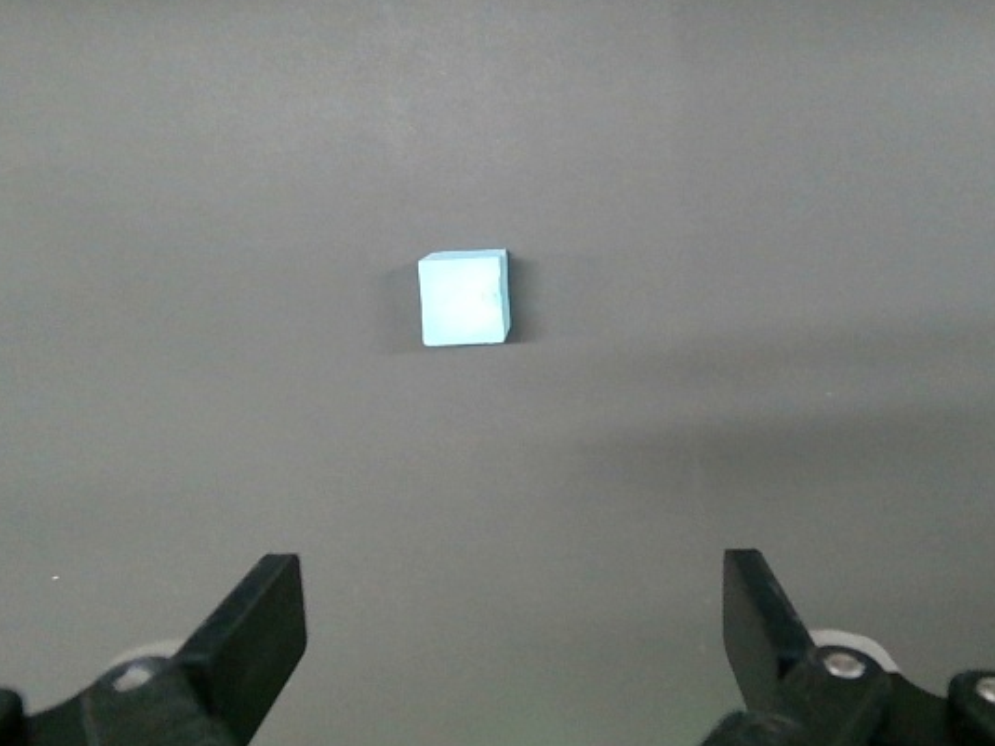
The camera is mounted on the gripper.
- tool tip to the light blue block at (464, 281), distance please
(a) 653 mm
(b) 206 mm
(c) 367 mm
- c
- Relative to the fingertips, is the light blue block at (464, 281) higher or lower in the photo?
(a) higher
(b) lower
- a
